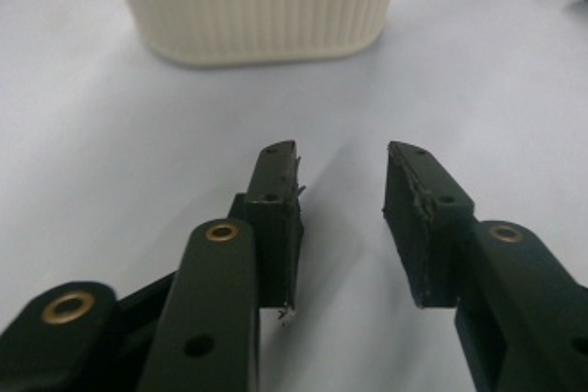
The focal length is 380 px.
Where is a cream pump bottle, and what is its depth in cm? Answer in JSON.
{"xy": [258, 13], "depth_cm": 12.9}
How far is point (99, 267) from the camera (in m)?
0.111
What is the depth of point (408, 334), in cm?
11.0
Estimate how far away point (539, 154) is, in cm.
14.1
